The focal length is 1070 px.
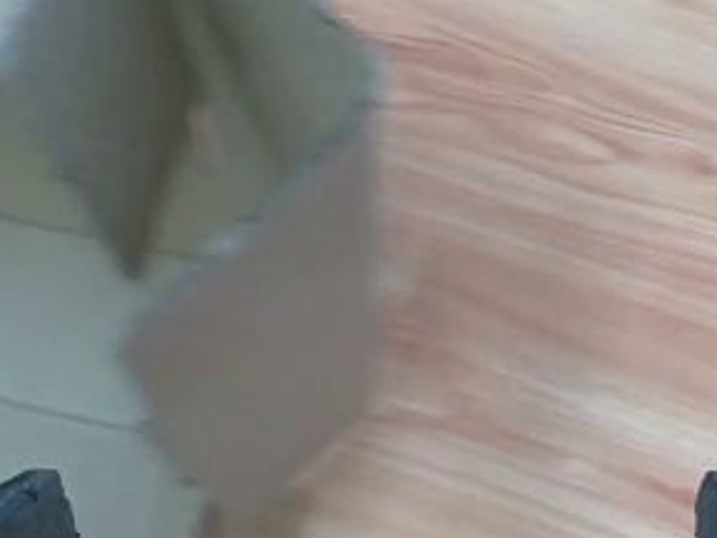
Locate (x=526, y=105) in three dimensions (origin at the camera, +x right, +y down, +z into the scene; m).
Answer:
(0.058, -0.055, 0.371)

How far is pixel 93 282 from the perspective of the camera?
1.155 feet

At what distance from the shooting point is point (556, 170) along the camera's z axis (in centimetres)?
36.4

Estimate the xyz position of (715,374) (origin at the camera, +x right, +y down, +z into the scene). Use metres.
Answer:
(0.116, 0.035, 0.342)

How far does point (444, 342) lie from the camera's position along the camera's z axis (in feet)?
1.134

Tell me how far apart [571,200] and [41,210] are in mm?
174

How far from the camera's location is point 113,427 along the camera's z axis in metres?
0.338

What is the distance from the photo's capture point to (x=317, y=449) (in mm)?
313

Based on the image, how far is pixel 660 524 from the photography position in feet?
1.074

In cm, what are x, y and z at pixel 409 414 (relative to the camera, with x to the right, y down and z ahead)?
(1.7, 4.7, 33.8)

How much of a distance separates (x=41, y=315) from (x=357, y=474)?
115 millimetres

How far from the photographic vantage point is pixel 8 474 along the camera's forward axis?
33.3 centimetres

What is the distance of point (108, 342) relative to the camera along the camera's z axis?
1.135 feet

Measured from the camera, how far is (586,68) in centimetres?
37.5
